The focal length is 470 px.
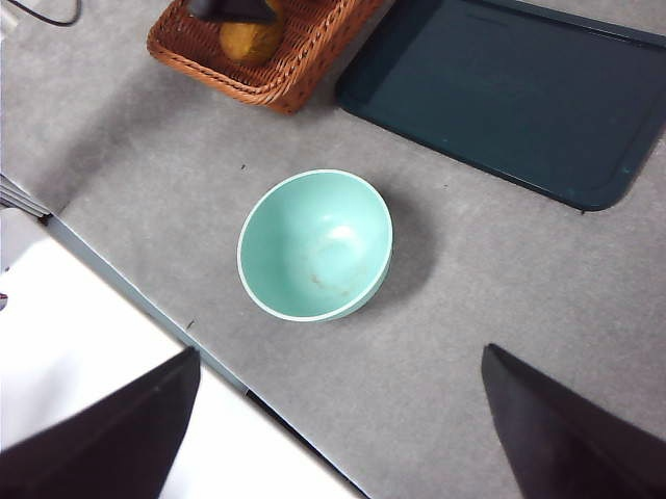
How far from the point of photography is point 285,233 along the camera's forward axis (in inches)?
15.38

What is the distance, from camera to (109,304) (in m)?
0.443

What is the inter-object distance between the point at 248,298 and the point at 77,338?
0.173m

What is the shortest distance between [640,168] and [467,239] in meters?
0.133

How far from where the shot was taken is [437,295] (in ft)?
1.176

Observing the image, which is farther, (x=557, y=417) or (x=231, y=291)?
(x=231, y=291)

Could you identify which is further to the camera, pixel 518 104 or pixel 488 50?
pixel 488 50

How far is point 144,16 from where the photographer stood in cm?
59.5

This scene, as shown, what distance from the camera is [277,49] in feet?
1.610

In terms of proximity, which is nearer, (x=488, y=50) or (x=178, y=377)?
(x=178, y=377)

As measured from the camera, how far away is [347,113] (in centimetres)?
44.7

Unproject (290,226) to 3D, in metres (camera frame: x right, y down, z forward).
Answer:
(-0.042, -0.019, 0.392)

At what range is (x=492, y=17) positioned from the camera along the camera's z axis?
433 millimetres

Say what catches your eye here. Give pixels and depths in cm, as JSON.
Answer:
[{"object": "bowl", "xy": [314, 244], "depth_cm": 39.9}, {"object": "plate", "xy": [510, 94], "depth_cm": 39.9}]

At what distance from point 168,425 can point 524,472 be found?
7.7cm

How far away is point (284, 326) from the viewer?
38.6 cm

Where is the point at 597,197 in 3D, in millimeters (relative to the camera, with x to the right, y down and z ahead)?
(187, -37, 344)

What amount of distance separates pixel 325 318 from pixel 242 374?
10.6 centimetres
